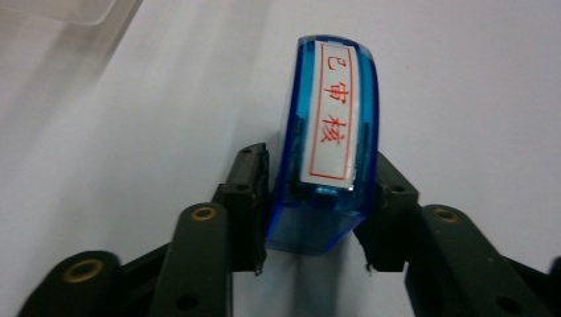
Q: In this picture, how far from the camera is the blue translucent stamp at column 327, row 139? Answer in centimeters.
A: 5.8cm
Q: I'd like to know which is nearer the camera: the point at column 45, row 147 or the point at column 274, row 16.
A: the point at column 45, row 147
Q: In terms of depth, which comes first from the camera: the point at column 459, row 300 or the point at column 135, row 89?
A: the point at column 459, row 300
Q: Say the depth of the white table at column 476, row 85. Answer in centimeters.
A: 14.8cm
Q: What is the depth value of the point at column 400, row 185? Answer in centimeters.
A: 7.4cm
Q: Does the point at column 15, row 227 or the point at column 117, row 37 sit farther from the camera?
A: the point at column 117, row 37
